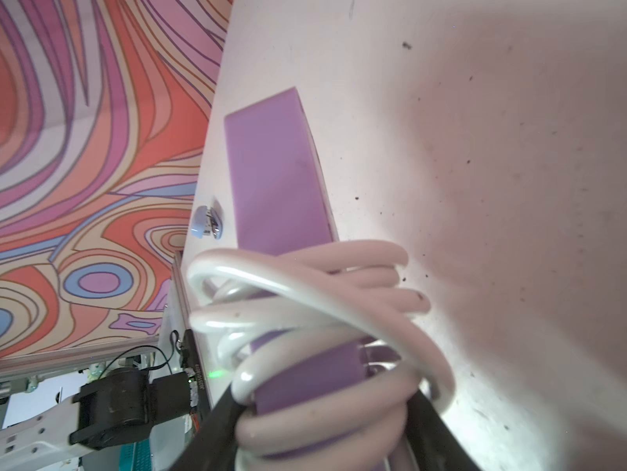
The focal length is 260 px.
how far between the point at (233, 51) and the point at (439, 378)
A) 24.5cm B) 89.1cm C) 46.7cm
C
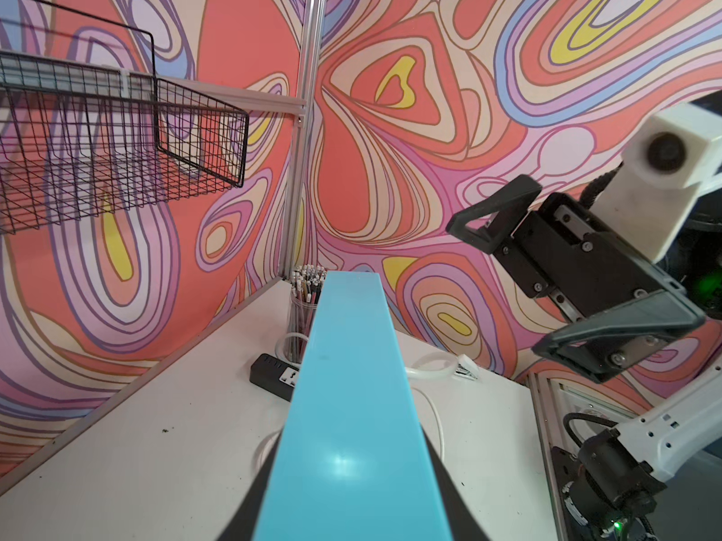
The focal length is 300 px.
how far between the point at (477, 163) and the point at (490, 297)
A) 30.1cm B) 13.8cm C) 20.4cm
A
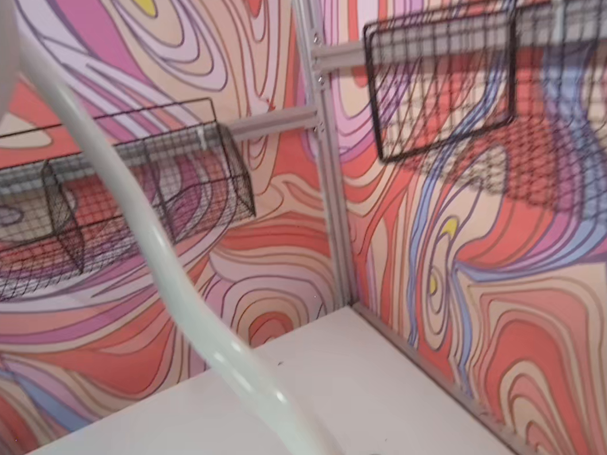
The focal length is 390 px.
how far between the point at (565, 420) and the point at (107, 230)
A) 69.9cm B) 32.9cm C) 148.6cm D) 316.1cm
A
